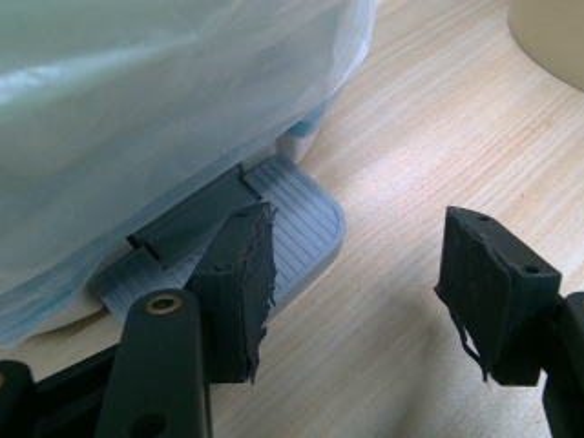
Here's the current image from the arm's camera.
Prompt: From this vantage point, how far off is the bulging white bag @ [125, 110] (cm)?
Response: 7.0 centimeters

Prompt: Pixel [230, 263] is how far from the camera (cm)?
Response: 7.2 centimeters

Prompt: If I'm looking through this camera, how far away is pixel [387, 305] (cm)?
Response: 11.5 centimeters

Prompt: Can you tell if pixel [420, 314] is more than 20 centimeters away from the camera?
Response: no

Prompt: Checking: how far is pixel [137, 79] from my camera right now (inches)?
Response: 2.6 inches

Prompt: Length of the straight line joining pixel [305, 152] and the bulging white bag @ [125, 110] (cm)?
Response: 8.0 centimeters

